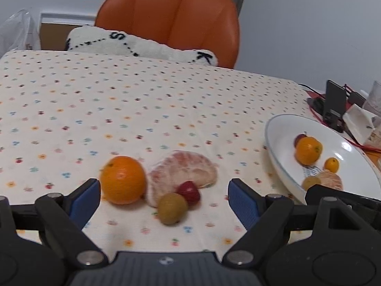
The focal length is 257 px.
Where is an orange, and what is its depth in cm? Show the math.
Location: (122, 179)
Edge pixels: (119, 155), (126, 205)
Size in the image = √((126 − 119)² + (205 − 155)²) = 50 px
Actual size ≈ 4.4 cm
Distance = focal length × actual size ÷ size in the image = 257 × 4.4 ÷ 50 = 22.6 cm
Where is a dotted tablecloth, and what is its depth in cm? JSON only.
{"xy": [106, 113], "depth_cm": 33.3}
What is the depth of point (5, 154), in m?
0.229
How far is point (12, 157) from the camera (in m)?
0.229
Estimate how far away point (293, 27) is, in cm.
123.6
